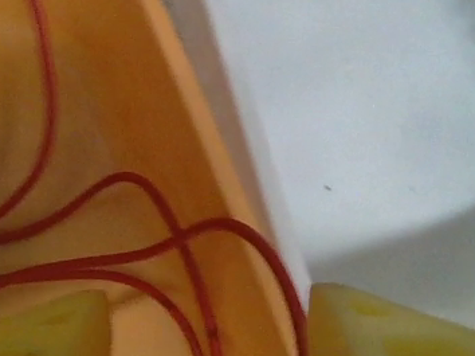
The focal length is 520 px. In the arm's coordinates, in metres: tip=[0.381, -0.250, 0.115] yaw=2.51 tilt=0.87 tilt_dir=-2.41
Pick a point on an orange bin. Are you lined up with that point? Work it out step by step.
Orange bin: pixel (127, 108)
Spot straight below the gripper: (145, 324)
Offset right in the image ≈ -0.010 m
Offset up in the image ≈ 0.068 m
Image right, in the arm's axes = (cos(yaw), sin(yaw)) = (cos(2.51), sin(2.51)) = (-0.807, 0.590)
Image up, in the arm's axes = (-sin(yaw), cos(yaw)) = (-0.590, -0.807)
Move = offset right × image right + offset up × image up = -0.010 × (-0.807, 0.590) + 0.068 × (-0.590, -0.807) = (-0.032, -0.061) m
Target = tip + move = (0.381, -0.250) + (-0.032, -0.061) = (0.349, -0.311) m
Length of the move = √((-0.032)² + (-0.061)²) = 0.069 m
Lined up (within 0.02 m)? 0.069 ≥ 0.02, so no
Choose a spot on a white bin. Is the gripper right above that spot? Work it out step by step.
White bin: pixel (396, 67)
Spot straight below the gripper: (145, 324)
Offset right in the image ≈ 0.109 m
Offset up in the image ≈ 0.106 m
Image right, in the arm's axes = (cos(yaw), sin(yaw)) = (cos(2.51), sin(2.51)) = (-0.807, 0.590)
Image up, in the arm's axes = (-sin(yaw), cos(yaw)) = (-0.590, -0.807)
Move = offset right × image right + offset up × image up = 0.109 × (-0.807, 0.590) + 0.106 × (-0.590, -0.807) = (-0.151, -0.021) m
Target = tip + move = (0.381, -0.250) + (-0.151, -0.021) = (0.230, -0.271) m
Length of the move = √((-0.151)² + (-0.021)²) = 0.152 m
Lined up (within 0.02 m)? 0.152 ≥ 0.02, so no
